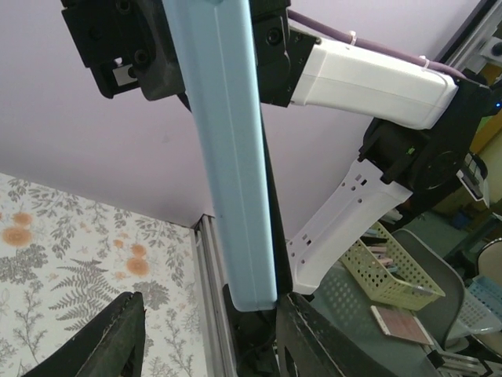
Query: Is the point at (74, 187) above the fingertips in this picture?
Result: Yes.
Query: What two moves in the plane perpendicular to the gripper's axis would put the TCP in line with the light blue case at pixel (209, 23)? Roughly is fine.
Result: 0 centimeters left; 7 centimeters up.
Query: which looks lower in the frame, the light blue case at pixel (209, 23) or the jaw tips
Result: The jaw tips.
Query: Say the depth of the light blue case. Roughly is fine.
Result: 5 centimeters.
